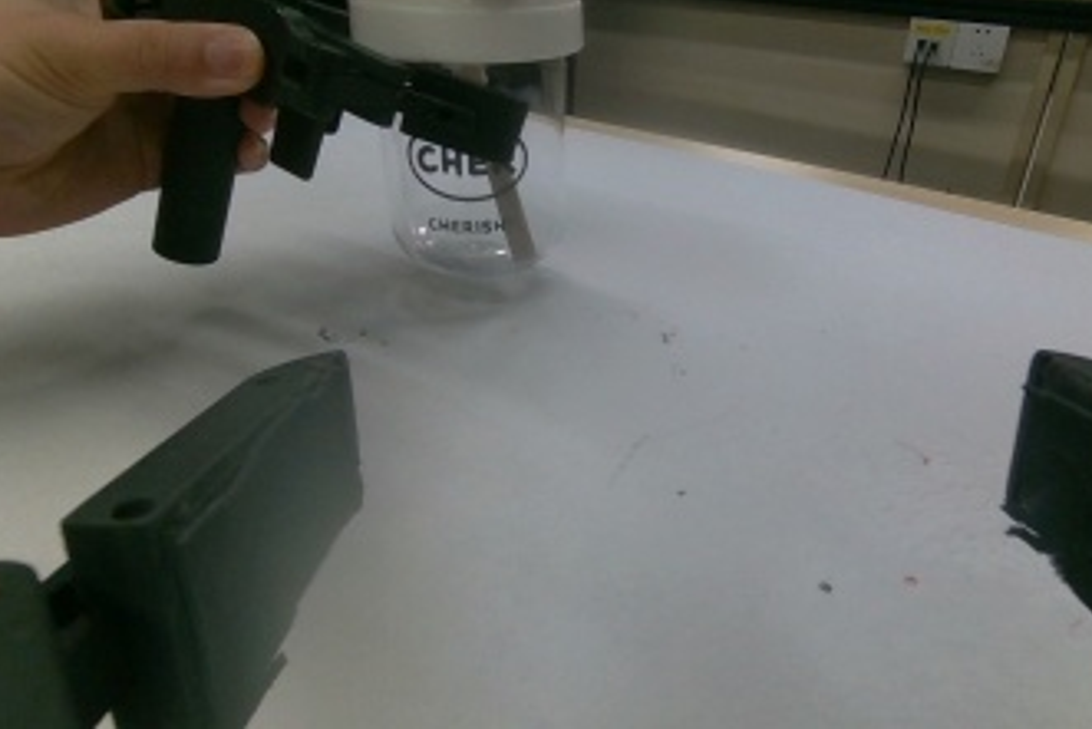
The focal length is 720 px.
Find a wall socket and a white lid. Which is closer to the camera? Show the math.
Wall socket: at (968, 44), depth ≈ 130.6 cm
White lid: at (447, 8), depth ≈ 22.8 cm
Compare the depths: 22.8 < 130.6
Closer: white lid
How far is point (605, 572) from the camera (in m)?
0.178
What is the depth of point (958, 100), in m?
1.369
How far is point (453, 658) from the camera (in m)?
0.156
